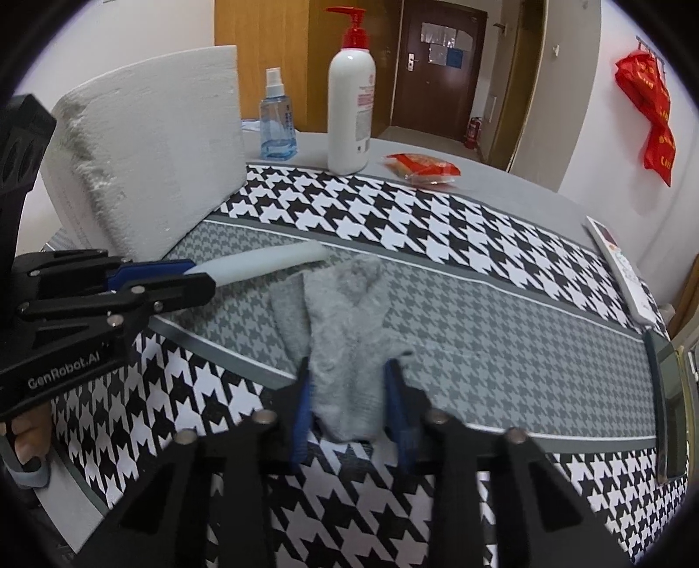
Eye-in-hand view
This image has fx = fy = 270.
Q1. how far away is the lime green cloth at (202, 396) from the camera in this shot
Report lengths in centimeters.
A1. Not found.

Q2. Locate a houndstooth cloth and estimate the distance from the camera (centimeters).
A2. (501, 354), 14 centimeters

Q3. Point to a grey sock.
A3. (345, 331)

